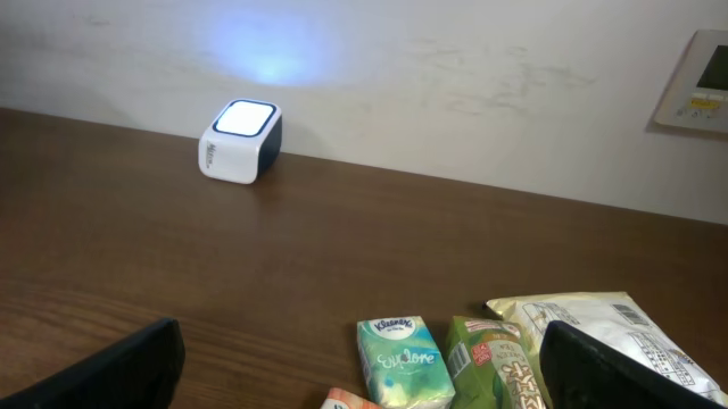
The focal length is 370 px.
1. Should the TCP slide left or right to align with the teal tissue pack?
right
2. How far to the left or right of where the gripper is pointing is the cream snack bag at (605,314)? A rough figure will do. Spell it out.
twenty centimetres to the right
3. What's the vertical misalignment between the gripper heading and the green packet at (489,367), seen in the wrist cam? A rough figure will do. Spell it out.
thirteen centimetres down
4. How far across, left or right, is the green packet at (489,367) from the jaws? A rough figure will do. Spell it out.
eight centimetres to the right
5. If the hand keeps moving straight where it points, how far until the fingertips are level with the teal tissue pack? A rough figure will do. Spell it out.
twelve centimetres
